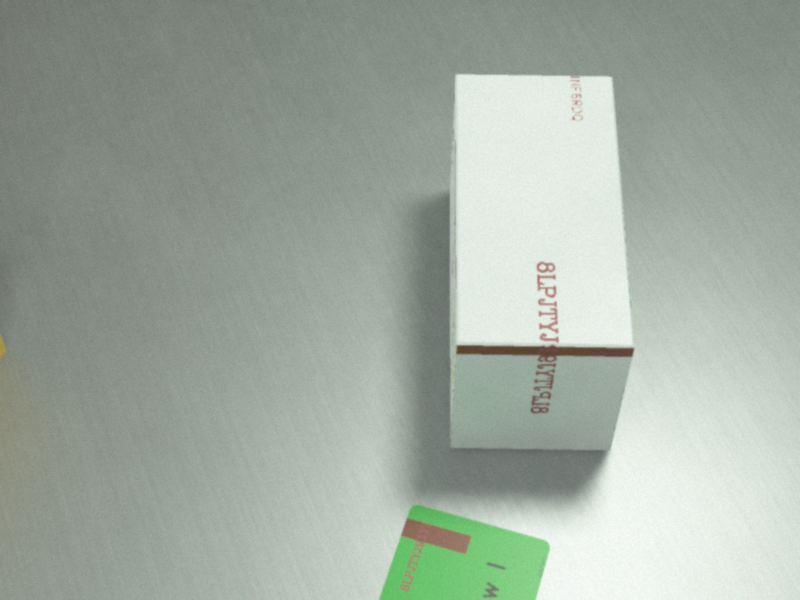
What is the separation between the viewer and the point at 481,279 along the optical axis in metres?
0.55

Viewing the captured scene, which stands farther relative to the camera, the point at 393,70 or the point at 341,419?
the point at 393,70

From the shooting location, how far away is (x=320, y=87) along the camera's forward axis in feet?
2.29

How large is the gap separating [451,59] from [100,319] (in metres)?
0.20

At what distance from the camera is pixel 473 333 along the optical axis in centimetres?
53.4

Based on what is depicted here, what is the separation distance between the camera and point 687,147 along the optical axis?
0.68 m

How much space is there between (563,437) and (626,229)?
0.11 metres

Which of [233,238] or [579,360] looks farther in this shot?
[233,238]

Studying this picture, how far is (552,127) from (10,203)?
0.778 ft

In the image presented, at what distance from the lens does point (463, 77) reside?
602 millimetres

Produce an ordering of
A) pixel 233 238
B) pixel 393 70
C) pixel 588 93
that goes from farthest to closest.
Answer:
pixel 393 70 → pixel 233 238 → pixel 588 93

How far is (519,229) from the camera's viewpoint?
0.56 meters

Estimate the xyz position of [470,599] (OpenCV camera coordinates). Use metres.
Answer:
(0.025, 0.108, 0.556)

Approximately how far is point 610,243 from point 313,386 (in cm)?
13.3

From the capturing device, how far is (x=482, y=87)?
0.60m

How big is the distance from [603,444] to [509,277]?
0.275 ft

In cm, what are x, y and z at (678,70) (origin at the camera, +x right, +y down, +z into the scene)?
(12.7, -10.5, 70.5)

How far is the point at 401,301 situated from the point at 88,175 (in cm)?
15.1

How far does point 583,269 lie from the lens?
0.55 m

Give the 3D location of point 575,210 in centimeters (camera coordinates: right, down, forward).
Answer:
(6.4, -3.3, 56.5)

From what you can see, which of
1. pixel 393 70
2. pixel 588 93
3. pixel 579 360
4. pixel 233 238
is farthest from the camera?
pixel 393 70

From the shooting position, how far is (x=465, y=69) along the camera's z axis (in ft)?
2.31
